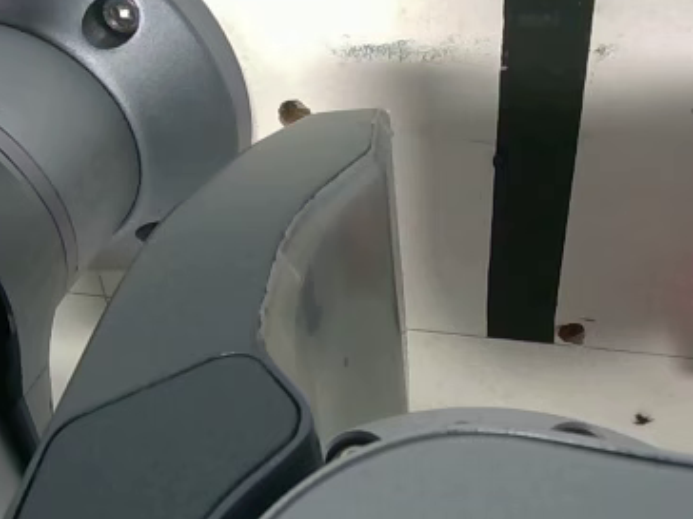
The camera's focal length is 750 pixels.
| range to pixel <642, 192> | 7.3 in |
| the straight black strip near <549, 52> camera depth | 6.6 in |
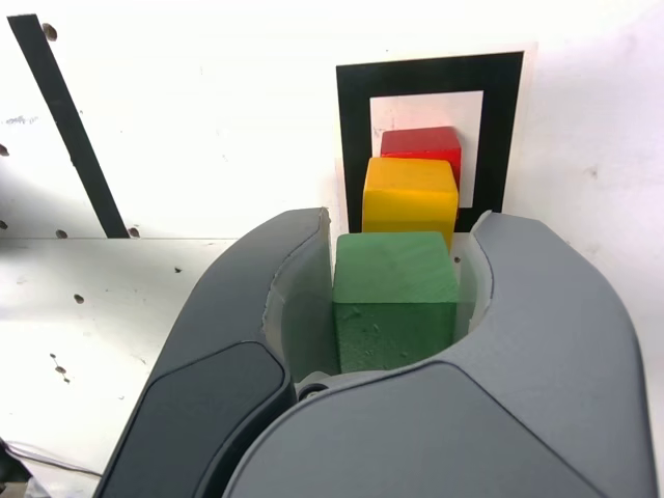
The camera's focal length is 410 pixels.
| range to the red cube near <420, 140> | 8.5 in |
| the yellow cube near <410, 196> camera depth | 7.0 in |
